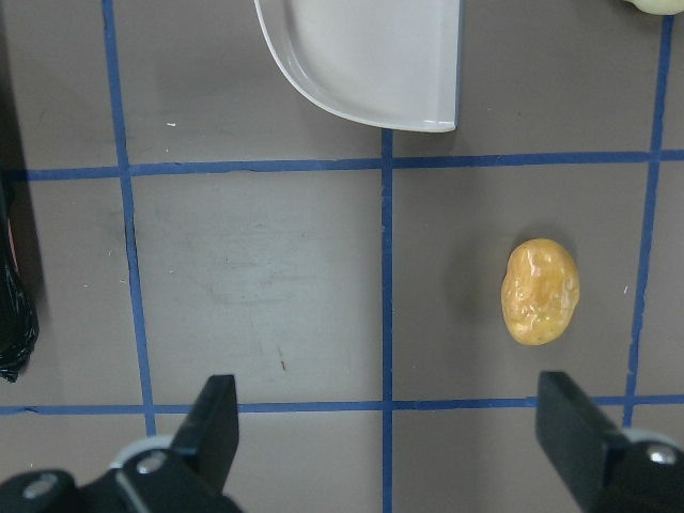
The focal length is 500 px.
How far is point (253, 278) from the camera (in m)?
0.47
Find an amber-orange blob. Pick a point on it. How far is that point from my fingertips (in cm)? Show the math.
Where the fingertips would meet: at (386, 376), depth: about 15.9 cm
Amber-orange blob: at (542, 291), depth: about 42.2 cm
Forward = object depth - fingertip depth = 42.2 - 15.9 = 26.3 cm
Right of the fingertips: about 15.1 cm
Down from the fingertips: about -0.8 cm
Distance = sqrt(forward^2 + right^2 + down^2) = sqrt(26.3^2 + 15.1^2 + (-0.8)^2) = 30.3 cm
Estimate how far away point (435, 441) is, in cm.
50.4
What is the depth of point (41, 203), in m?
0.46
